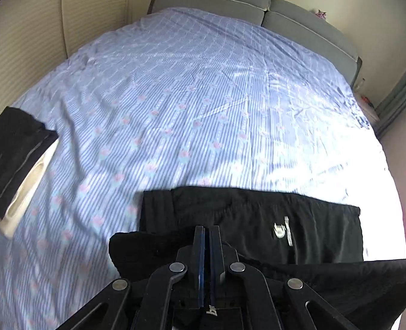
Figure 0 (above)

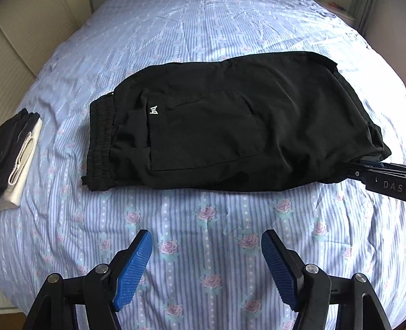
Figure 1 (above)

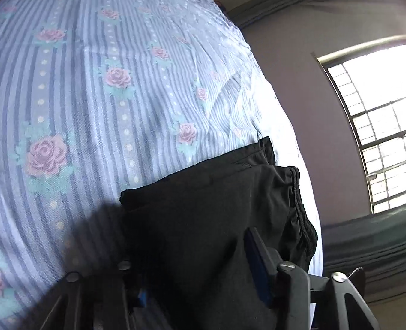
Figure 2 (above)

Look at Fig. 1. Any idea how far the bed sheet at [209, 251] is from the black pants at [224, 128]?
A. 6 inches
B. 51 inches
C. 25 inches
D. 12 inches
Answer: A
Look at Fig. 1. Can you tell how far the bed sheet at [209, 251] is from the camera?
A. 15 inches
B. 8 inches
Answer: B
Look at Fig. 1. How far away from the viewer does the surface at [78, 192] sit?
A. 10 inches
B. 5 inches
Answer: A
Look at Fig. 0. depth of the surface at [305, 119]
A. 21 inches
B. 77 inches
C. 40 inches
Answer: A
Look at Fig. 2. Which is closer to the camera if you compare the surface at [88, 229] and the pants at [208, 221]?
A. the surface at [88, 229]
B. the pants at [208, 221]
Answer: A
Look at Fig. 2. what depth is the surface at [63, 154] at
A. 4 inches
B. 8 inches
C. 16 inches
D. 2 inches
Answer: A
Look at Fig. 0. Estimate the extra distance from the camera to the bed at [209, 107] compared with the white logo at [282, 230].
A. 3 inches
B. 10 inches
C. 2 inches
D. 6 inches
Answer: D
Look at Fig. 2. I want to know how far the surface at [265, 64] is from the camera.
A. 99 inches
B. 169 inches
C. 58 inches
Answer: C
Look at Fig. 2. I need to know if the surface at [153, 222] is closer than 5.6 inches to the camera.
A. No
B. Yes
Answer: B
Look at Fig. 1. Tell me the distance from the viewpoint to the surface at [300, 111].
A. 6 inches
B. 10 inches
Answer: B
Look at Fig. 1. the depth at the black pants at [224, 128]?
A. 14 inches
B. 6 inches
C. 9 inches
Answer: C
